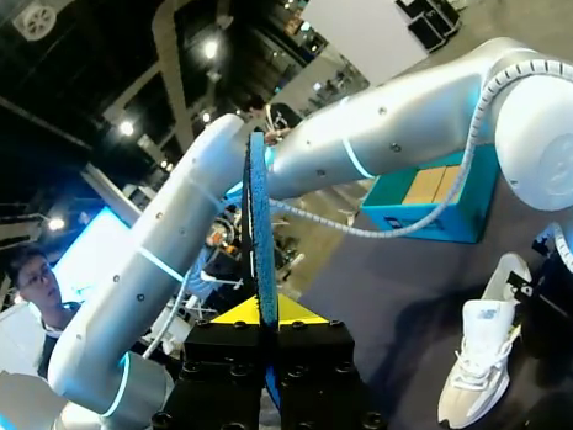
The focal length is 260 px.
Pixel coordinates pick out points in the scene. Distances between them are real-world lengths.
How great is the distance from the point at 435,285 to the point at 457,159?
0.42 meters

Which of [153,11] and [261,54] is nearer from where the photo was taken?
[153,11]

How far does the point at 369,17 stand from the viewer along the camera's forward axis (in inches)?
167.59

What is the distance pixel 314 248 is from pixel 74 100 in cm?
559.6

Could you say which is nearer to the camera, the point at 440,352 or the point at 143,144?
the point at 440,352

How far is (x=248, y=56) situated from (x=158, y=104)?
9.937ft

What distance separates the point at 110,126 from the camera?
17.120 ft

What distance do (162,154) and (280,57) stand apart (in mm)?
4465

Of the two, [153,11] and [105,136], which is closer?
[153,11]

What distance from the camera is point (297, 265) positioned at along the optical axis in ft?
9.87

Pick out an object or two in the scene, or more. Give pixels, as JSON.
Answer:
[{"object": "insole", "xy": [259, 217]}]

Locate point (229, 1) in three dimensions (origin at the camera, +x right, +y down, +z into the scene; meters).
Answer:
(-1.333, -5.296, 4.734)

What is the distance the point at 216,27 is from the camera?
5.36m

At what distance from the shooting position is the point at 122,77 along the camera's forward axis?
4.47m

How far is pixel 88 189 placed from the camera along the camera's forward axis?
5.41 m

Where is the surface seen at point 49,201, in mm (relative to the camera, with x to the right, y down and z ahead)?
(-6036, -243, 4580)

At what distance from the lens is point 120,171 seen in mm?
6299

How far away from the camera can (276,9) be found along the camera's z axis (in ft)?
17.61
